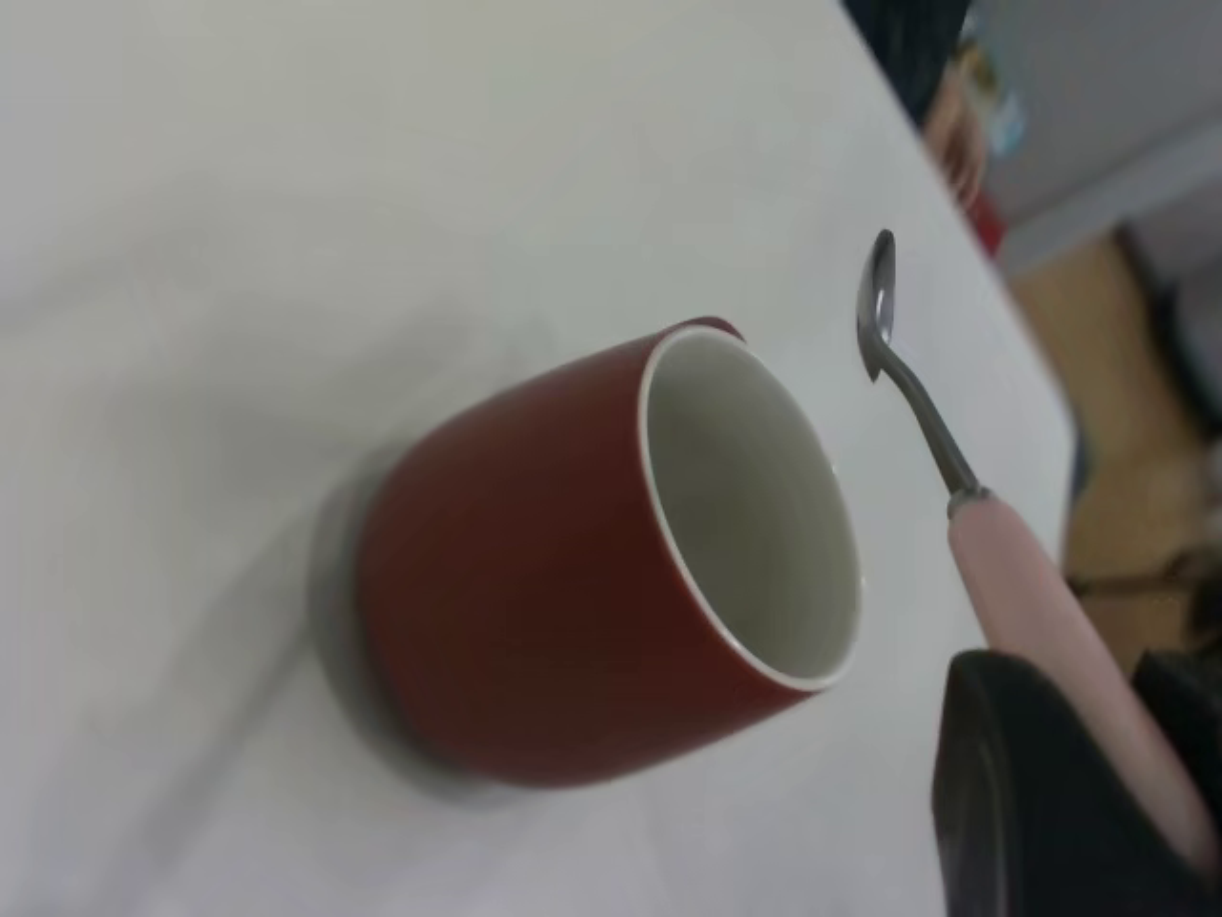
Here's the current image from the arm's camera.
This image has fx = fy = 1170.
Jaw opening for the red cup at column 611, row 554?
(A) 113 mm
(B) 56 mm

(A) 113 mm

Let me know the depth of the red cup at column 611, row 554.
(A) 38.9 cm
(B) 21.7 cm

(B) 21.7 cm

